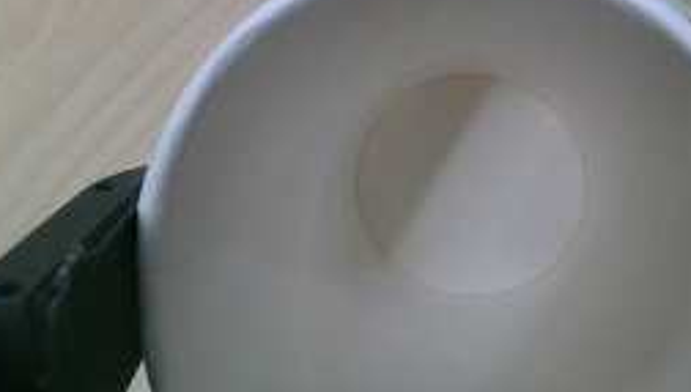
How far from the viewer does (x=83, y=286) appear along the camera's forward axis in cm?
6.8

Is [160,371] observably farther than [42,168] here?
No

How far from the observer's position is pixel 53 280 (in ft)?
0.212

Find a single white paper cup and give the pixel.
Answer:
(475, 237)

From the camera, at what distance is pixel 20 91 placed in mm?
211

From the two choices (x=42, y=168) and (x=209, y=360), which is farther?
(x=42, y=168)

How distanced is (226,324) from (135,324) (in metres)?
0.014

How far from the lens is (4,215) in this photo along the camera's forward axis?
20.9 centimetres

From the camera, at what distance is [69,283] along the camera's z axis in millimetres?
65

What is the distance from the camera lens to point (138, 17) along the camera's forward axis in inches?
8.24

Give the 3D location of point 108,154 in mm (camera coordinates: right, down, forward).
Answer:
(-81, -14, 206)

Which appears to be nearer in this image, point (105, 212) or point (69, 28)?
point (105, 212)

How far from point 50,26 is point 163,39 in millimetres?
42

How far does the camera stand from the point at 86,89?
0.209 meters

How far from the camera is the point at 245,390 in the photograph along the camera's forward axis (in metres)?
0.089

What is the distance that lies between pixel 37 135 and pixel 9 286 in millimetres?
166

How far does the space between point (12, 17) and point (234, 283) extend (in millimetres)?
177

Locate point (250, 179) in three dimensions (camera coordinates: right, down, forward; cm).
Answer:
(-1.4, -0.3, 9.1)
